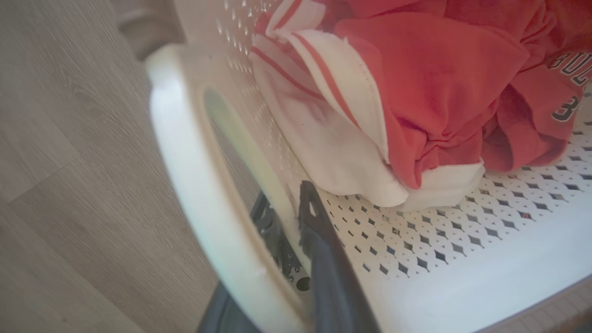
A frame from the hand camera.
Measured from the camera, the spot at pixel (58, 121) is 0.360 metres away.
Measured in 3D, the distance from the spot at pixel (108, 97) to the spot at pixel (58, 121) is 0.099 metres.
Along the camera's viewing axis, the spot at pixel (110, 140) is 0.378 metres out.
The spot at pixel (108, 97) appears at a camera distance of 0.359 metres.
